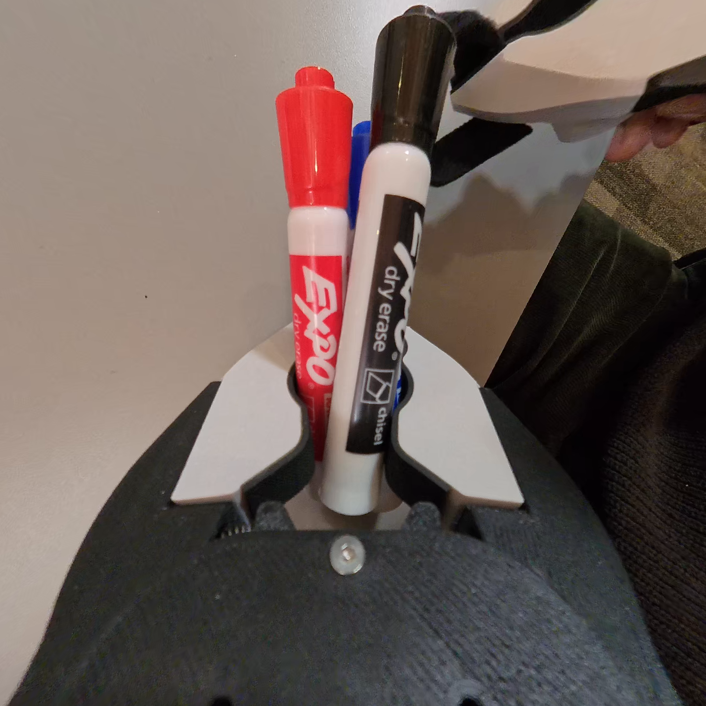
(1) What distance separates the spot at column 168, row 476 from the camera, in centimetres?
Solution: 6.6cm.
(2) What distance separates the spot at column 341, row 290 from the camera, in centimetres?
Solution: 8.0cm.
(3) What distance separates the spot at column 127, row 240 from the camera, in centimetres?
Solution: 12.8cm.
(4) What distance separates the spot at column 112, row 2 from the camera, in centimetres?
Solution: 12.2cm.
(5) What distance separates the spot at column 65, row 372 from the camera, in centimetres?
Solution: 12.6cm.
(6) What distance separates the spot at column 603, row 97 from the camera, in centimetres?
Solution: 8.7cm.
